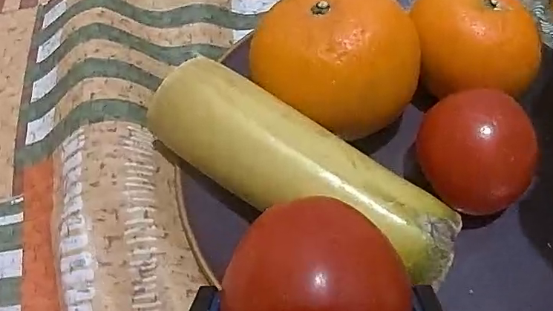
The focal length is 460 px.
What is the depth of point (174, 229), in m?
0.148
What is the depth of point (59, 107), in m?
0.172
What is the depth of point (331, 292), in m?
0.094
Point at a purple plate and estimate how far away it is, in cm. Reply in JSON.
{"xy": [538, 277], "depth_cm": 15.7}
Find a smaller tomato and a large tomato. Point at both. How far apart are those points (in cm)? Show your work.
Smaller tomato: pixel (476, 139), depth ~ 14.9 cm
Large tomato: pixel (315, 306), depth ~ 9.2 cm
Offset across the image ~ 6.7 cm
Depth offset = 14.9 - 9.2 = 5.7 cm
Total distance = sqrt(offset across the image**2 + depth offset**2) = sqrt(6.7**2 + 5.7**2) = 8.8 cm
